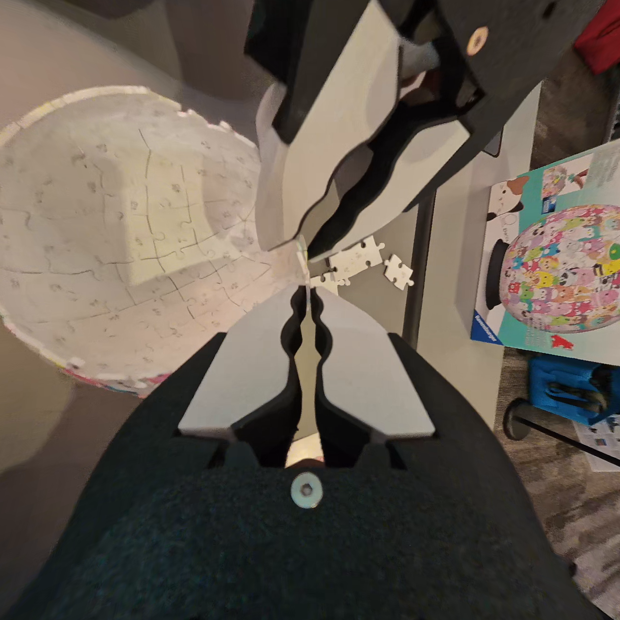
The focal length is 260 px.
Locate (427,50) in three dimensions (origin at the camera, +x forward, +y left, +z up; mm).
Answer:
(94, -42, 93)

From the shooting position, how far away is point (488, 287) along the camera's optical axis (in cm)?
30.9

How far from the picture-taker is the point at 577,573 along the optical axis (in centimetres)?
195.2

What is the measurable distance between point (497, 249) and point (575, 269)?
77mm

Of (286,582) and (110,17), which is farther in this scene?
(110,17)

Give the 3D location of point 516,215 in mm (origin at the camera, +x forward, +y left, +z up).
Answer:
(289, -230, 105)

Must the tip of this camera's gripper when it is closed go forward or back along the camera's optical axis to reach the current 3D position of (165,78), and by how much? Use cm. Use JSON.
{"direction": "forward", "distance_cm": 3.7}

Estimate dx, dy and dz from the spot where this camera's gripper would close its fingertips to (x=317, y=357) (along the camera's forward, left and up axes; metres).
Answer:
(0.097, -0.007, -0.055)

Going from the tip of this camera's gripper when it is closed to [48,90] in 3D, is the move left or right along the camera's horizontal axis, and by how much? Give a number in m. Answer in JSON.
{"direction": "left", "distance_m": 0.157}

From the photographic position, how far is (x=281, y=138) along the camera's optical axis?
0.09 metres

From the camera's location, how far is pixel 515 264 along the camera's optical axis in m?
0.28

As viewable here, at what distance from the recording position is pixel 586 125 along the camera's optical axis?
162.6cm

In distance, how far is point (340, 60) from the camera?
0.07m

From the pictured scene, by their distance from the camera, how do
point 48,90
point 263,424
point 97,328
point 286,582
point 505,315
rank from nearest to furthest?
point 286,582, point 263,424, point 97,328, point 48,90, point 505,315

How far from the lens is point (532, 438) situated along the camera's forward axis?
159.7 cm

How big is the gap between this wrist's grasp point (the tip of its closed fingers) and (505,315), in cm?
26.3

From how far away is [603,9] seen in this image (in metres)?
1.38

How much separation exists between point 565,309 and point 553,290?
22mm

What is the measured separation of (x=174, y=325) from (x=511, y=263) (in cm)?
33.9

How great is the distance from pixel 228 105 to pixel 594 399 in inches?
73.85

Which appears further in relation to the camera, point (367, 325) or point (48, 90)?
point (48, 90)

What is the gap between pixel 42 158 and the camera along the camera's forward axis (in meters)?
0.10

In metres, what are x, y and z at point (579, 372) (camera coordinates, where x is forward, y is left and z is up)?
(1.316, -1.365, -0.314)

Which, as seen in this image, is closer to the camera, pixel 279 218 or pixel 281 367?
pixel 281 367

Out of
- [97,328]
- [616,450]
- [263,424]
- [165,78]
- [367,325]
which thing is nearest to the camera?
[263,424]

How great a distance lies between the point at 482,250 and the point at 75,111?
1.231 ft

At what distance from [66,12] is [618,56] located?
2.66 m
